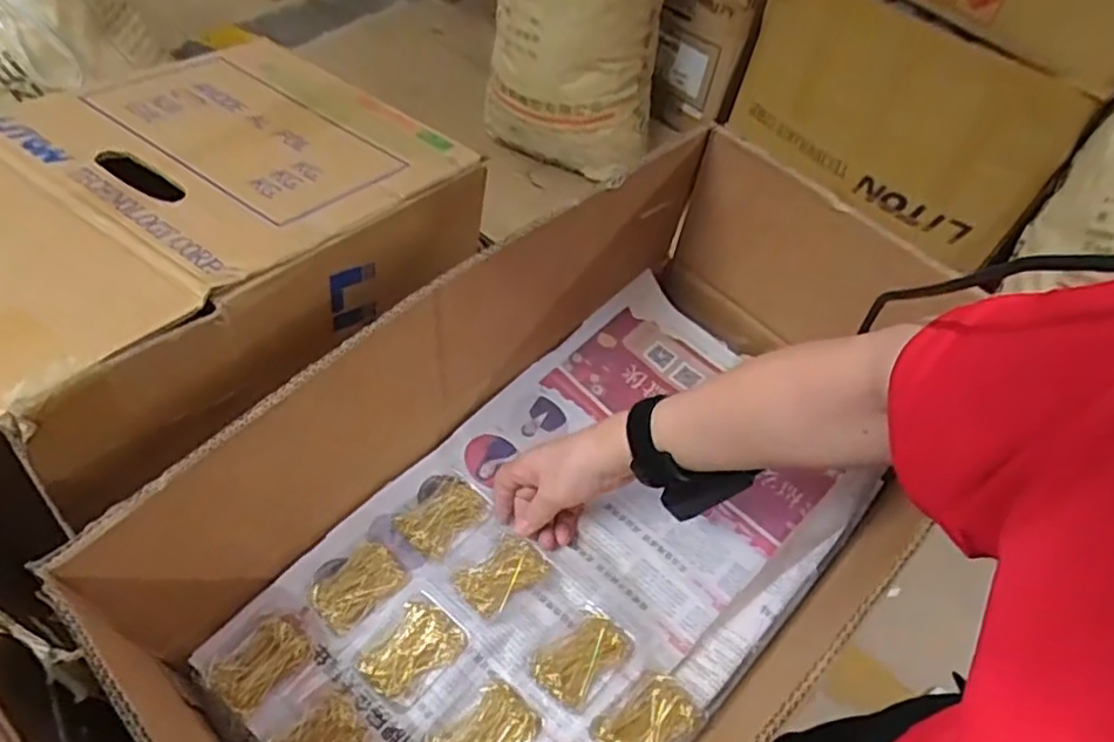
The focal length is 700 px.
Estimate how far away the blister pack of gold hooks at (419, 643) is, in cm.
53.1
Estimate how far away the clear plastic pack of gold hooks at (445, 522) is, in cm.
59.2
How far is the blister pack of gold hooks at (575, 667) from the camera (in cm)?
53.6
